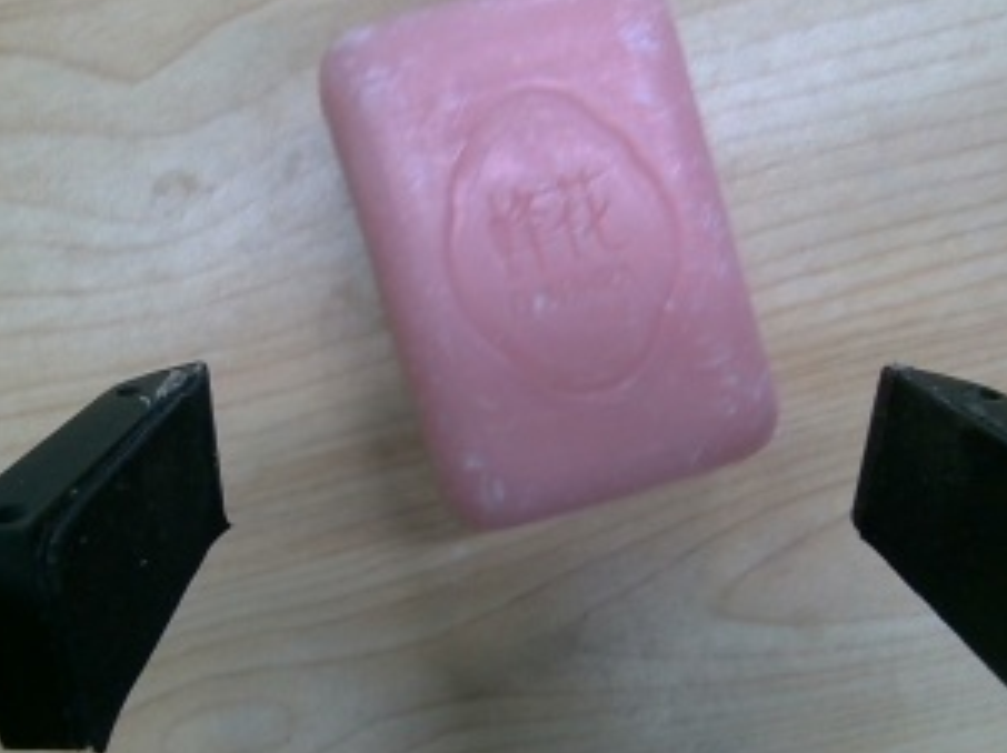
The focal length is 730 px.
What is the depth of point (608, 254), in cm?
10.1
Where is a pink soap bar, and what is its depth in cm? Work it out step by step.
Pixel: (508, 101)
Endpoints: (381, 292), (717, 196)
Apparent span = sqrt((717 - 381)**2 + (292 - 196)**2) = 349 px
Actual span ~ 5.0 cm
Distance = focal length * actual span / apparent span = 730 * 5.0 / 349 = 10.5 cm
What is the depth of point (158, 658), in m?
0.134
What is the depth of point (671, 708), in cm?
13.6
